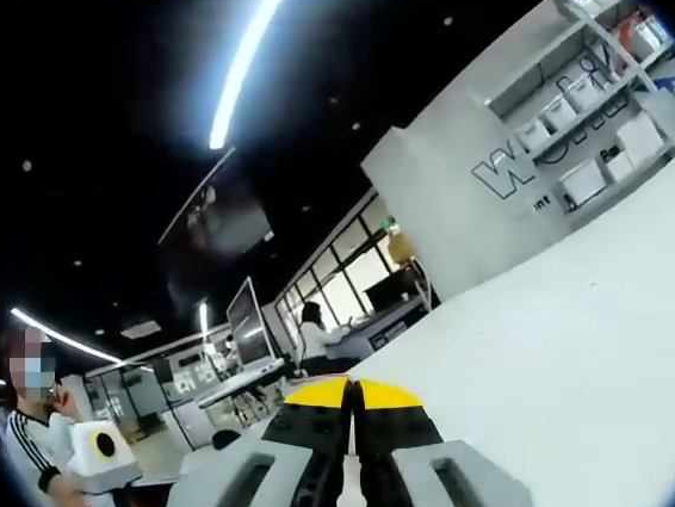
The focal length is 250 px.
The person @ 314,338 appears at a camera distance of 2.34 meters.
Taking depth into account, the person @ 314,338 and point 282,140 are 2.09 meters apart.
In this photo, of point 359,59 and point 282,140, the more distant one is point 282,140.
